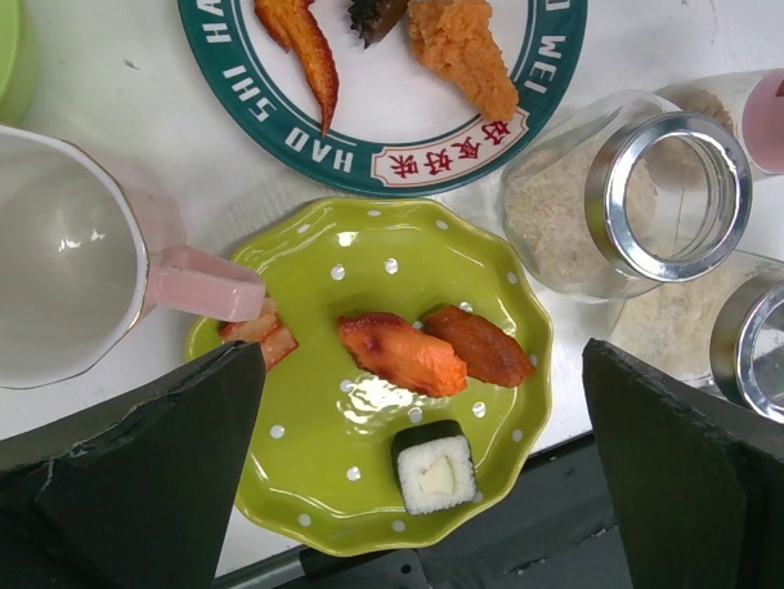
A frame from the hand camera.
Is the mug on the left or right of the gripper as seen in the photo? Answer in JSON. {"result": "left"}
What is the current distance between the fingertips and the green dotted plate located at (363, 254)? Answer in mm. A rough figure will do. Answer in JSON. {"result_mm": 154}
Estimate how much forward motion is left before the fingertips come level with the mug. Answer in mm. A rough figure will do. Answer in JSON. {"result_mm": 86}
